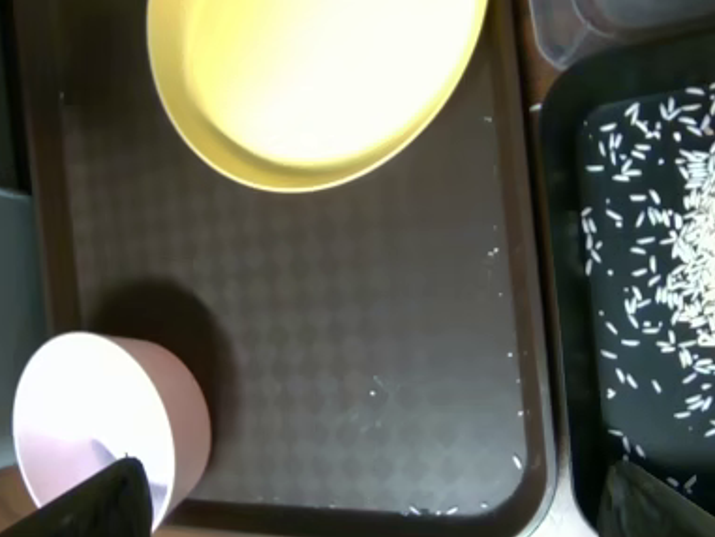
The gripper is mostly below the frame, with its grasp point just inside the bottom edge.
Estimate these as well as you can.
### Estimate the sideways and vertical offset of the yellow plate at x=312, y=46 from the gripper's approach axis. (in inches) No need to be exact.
left 1 / up 2

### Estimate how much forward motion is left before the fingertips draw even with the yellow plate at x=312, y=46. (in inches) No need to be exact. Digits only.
10

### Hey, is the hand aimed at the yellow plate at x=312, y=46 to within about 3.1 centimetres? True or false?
false

